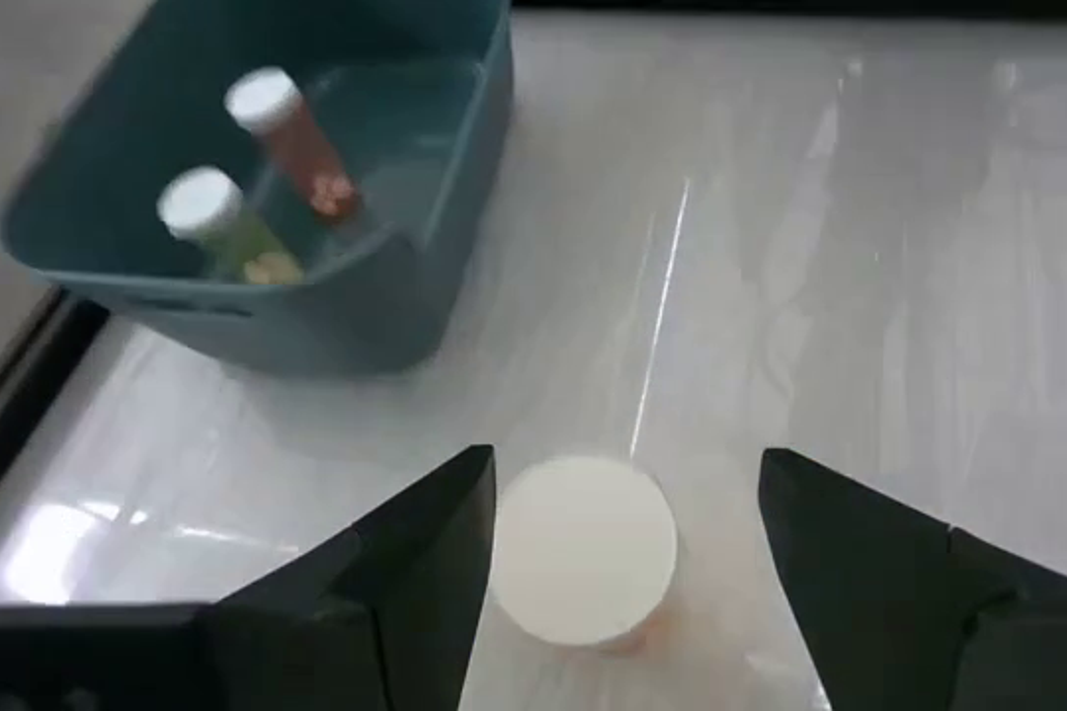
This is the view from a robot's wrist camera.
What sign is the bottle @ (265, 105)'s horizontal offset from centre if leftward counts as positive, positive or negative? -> Positive.
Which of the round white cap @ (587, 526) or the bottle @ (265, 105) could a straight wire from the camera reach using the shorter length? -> The round white cap.
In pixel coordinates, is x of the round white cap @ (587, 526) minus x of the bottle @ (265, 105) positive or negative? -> Positive.
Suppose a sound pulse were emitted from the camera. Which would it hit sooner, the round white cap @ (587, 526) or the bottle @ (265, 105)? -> The round white cap.
